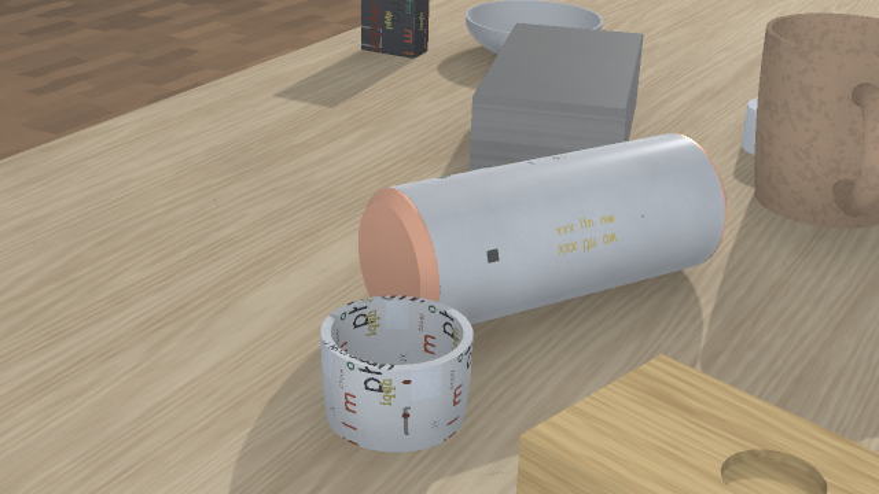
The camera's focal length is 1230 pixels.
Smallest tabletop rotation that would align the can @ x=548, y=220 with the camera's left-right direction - 31 degrees
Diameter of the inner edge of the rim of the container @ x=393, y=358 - 4.0 cm
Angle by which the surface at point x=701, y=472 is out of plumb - 90 degrees
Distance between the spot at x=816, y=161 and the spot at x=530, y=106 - 12.5 cm
